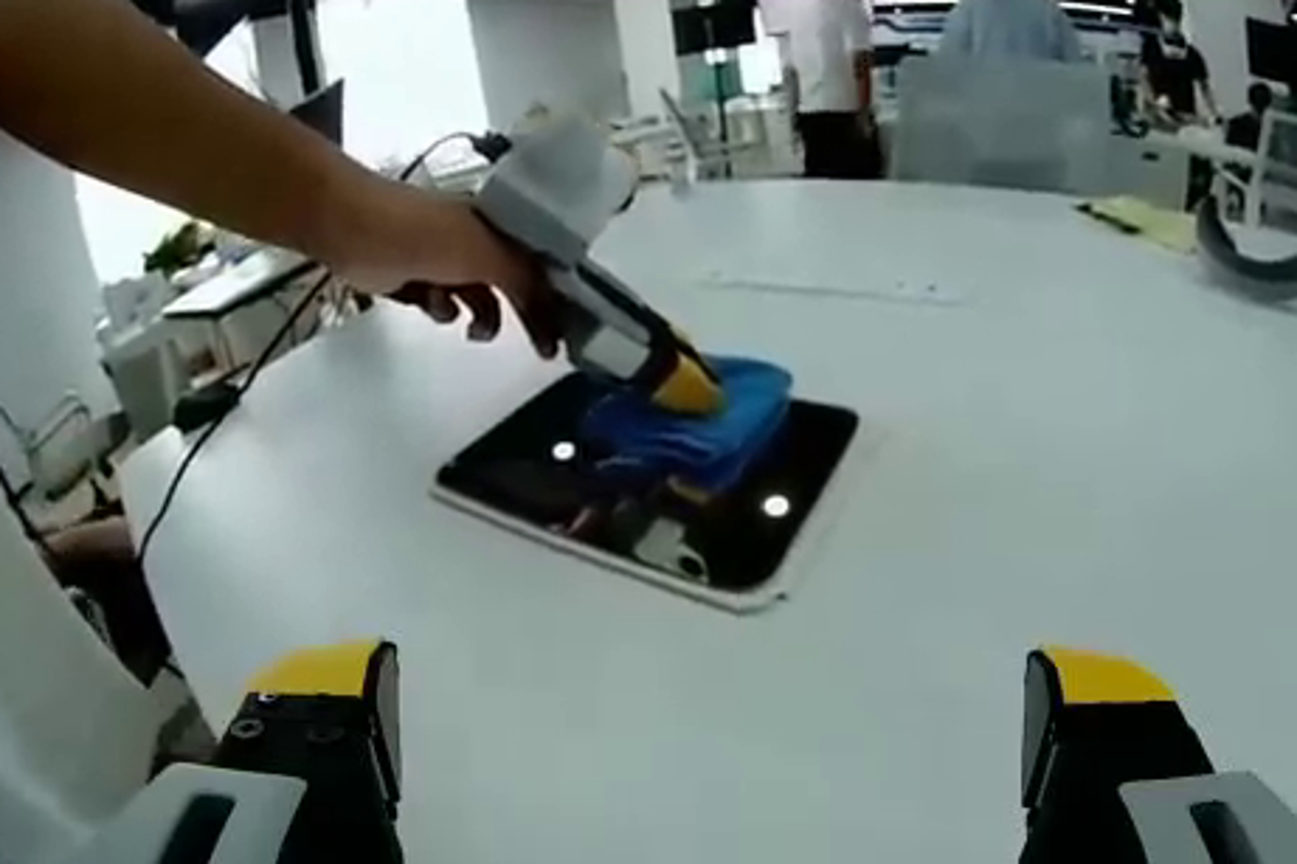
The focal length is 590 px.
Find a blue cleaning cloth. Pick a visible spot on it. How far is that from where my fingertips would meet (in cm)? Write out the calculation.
Where the fingertips would meet: at (729, 628), depth ≈ 12.8 cm
Blue cleaning cloth: at (645, 443), depth ≈ 33.5 cm
Ahead = object depth - fingertip depth = 33.5 - 12.8 = 20.7 cm
Right of the fingertips ≈ -3.1 cm
Down from the fingertips ≈ -2.3 cm
Total distance = √(ahead² + right² + down²) = √(20.7² + (-3.1)² + (-2.3)²) = 21.1 cm
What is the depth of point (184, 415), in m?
0.514
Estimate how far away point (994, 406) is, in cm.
33.9
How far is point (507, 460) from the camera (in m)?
0.360
